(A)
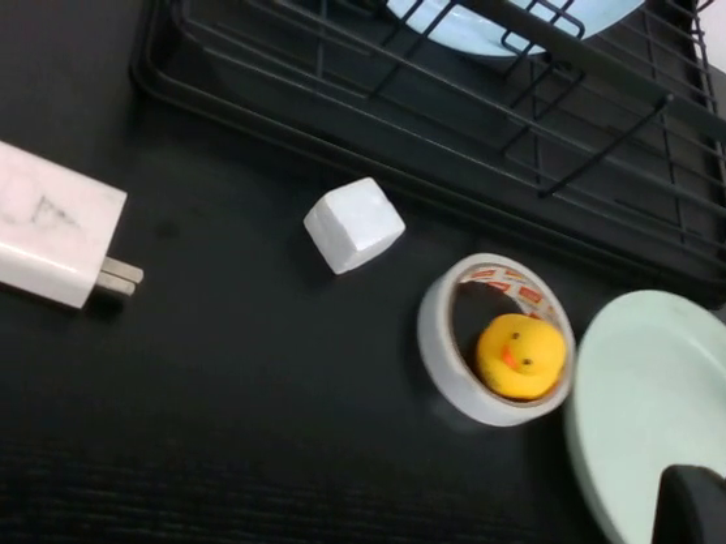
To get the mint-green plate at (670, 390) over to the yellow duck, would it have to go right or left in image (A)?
left
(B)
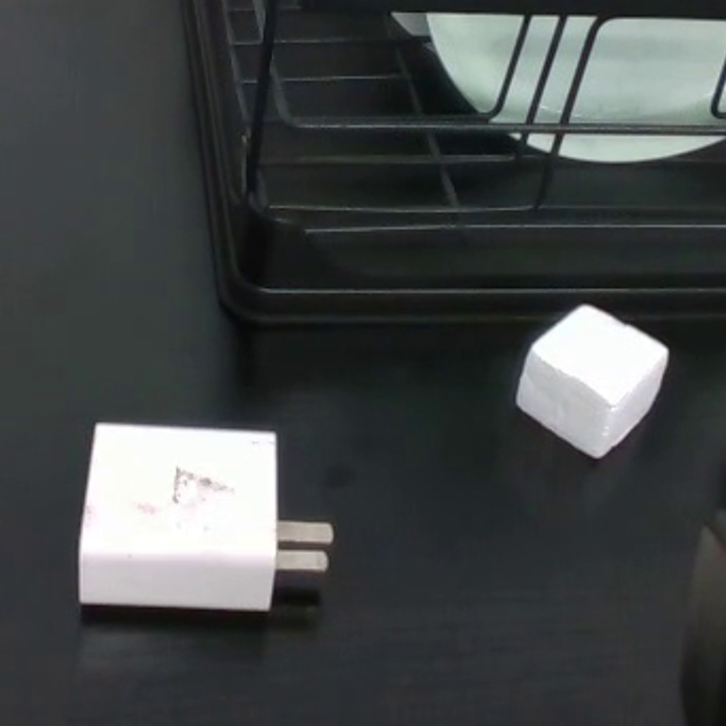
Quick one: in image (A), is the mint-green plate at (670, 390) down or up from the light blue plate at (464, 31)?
down
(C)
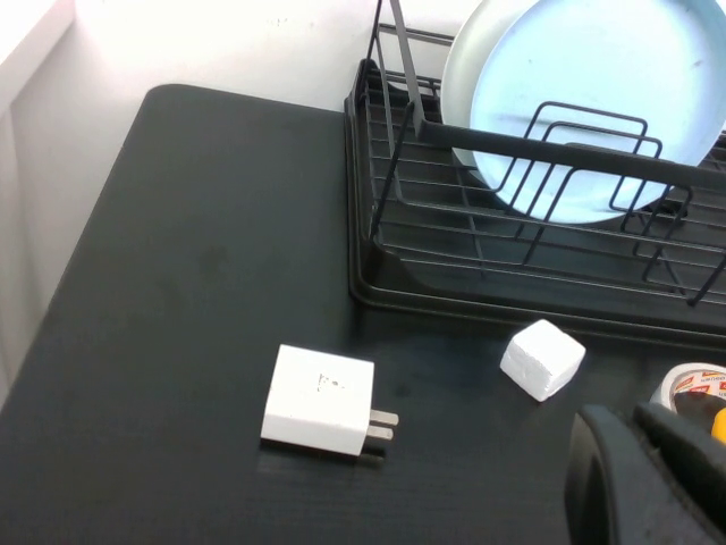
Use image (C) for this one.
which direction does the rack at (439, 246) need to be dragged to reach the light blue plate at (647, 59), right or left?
right
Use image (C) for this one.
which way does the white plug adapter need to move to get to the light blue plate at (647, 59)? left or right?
right
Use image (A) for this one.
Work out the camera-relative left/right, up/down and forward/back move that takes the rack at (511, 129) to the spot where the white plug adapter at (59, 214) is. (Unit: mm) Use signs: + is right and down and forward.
(-197, 82, -201)
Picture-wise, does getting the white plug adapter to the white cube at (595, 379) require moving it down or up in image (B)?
up
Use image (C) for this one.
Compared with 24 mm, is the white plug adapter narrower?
No
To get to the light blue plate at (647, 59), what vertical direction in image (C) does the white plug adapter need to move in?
up
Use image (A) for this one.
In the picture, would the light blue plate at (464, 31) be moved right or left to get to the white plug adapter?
left
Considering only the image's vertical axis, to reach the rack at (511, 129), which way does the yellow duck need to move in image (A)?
up
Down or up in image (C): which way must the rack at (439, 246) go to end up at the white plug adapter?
down
